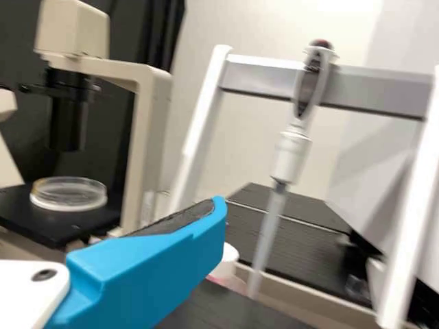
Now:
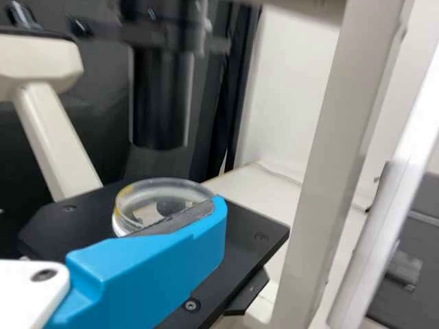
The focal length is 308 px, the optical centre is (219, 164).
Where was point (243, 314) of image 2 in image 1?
[105, 237]
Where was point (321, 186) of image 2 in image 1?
[136, 161]
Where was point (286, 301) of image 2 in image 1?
[126, 224]
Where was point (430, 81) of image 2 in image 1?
[195, 119]
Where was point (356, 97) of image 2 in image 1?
[144, 122]
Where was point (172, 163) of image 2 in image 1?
hidden
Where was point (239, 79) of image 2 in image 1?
hidden
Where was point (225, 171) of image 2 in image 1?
hidden
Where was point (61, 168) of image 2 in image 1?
out of view
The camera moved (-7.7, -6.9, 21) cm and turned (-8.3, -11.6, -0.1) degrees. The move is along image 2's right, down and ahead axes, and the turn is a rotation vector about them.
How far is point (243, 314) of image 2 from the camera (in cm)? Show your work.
In image 1: (105, 237)
Lens distortion: small
Corrected for the turn = (105, 237) rotated by (8.3, 11.6, 0.1) degrees = (174, 188)
Shift in y = 188 - 314 = -126 px
Pixels from centre = 188 - 164 = 24 px
Depth = (focal length * move down - pixels from centre * move ahead) / shift = (308 * (-6.9) - 24 * 21) / (-126) = (-2125.2 - 504) / (-126) = -2629.2 / (-126) = 20.9 cm
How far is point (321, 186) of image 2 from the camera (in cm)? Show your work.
In image 1: (136, 161)
Lens distortion: small
Corrected for the turn = (136, 161) rotated by (8.3, 11.6, 0.1) degrees = (200, 117)
Shift in x = 200 - 321 = -121 px
Pixels from centre = 200 - 219 = -19 px
Depth = (focal length * move right - pixels from centre * move ahead) / shift = (308 * (-7.7) - (-19) * 21) / (-121) = (-2371.6 - (-399)) / (-121) = -1972.6 / (-121) = 16.3 cm
